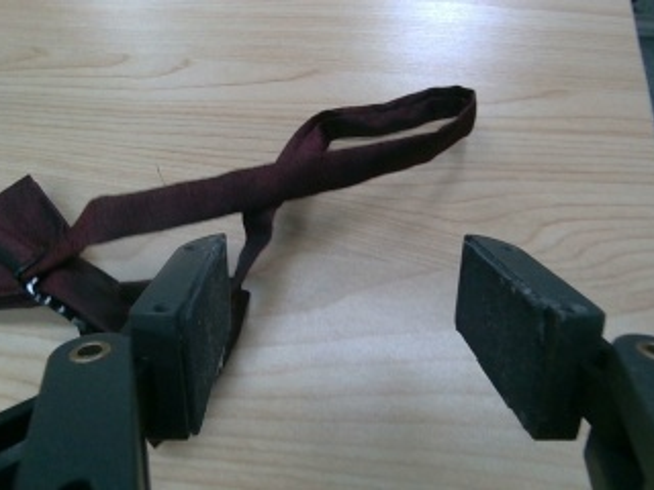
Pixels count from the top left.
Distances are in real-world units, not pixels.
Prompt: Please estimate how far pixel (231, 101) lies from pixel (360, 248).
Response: About 97 mm.

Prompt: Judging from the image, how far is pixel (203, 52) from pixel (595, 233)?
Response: Just about 197 mm.

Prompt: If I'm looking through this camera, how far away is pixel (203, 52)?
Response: 223 mm, roughly.

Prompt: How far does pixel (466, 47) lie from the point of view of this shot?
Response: Its depth is about 218 mm.

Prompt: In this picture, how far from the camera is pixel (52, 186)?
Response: Roughly 190 mm.

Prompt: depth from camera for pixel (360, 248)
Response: Close to 173 mm.

